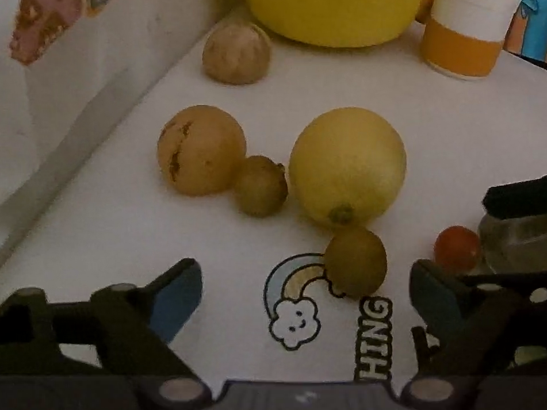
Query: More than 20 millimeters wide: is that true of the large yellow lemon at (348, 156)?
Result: yes
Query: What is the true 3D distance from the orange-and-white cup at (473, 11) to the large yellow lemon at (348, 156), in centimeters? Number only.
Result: 24.2
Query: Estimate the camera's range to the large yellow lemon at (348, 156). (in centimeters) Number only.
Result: 18.3
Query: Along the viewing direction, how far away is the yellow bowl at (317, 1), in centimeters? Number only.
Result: 31.8
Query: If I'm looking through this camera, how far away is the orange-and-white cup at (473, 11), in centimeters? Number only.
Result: 34.1
